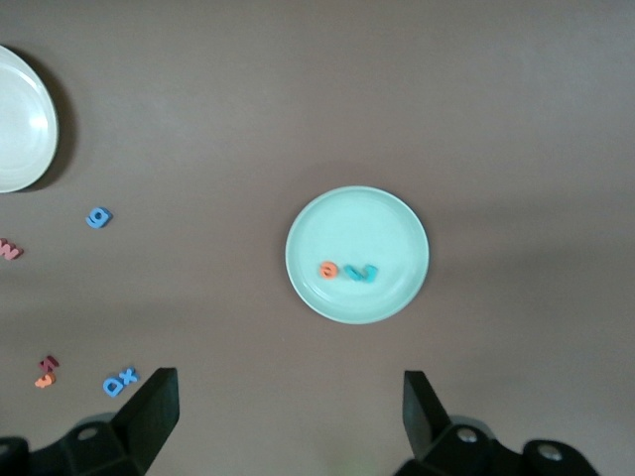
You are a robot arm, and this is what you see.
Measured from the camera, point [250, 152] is 21.0 inches away.
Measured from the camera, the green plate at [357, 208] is 21.1 inches away.
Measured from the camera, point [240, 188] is 21.5 inches away.
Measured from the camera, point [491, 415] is 23.8 inches away.
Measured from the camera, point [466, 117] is 20.0 inches away.
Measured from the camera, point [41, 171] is 21.1 inches away.
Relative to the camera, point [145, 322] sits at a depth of 23.8 inches.
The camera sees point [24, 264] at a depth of 23.4 inches.
